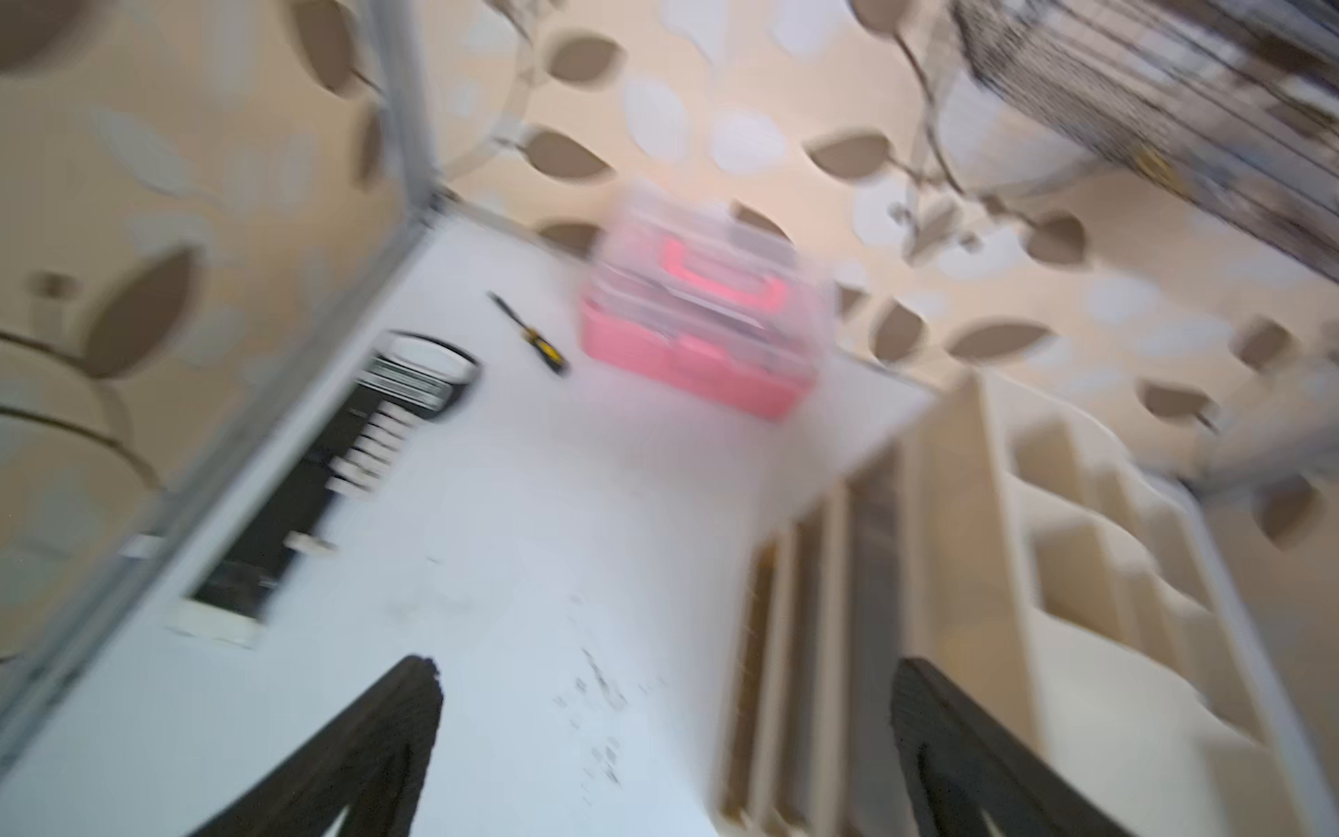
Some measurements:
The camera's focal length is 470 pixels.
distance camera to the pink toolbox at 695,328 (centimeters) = 47.0
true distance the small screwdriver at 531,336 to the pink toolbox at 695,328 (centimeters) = 18.3
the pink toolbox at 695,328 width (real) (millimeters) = 257
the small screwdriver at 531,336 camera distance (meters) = 0.513
